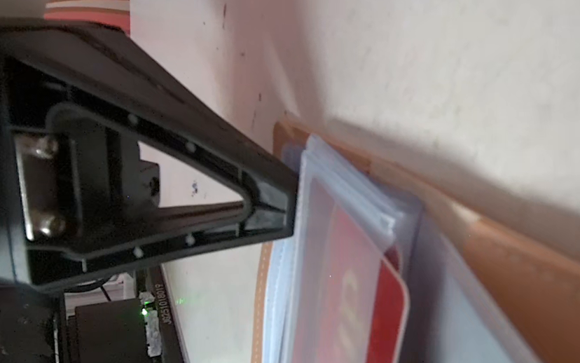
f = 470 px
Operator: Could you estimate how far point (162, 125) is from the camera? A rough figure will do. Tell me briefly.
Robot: Point (162, 125) sits 13 centimetres from the camera.
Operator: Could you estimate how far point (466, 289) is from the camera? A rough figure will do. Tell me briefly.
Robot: Point (466, 289) sits 8 centimetres from the camera.
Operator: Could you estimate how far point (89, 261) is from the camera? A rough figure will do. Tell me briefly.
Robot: Point (89, 261) sits 15 centimetres from the camera.
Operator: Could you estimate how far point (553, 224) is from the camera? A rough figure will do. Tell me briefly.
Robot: Point (553, 224) sits 6 centimetres from the camera.
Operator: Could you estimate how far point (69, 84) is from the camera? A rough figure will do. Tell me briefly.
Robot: Point (69, 84) sits 13 centimetres from the camera.
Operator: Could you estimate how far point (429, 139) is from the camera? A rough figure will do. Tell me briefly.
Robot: Point (429, 139) sits 9 centimetres from the camera.
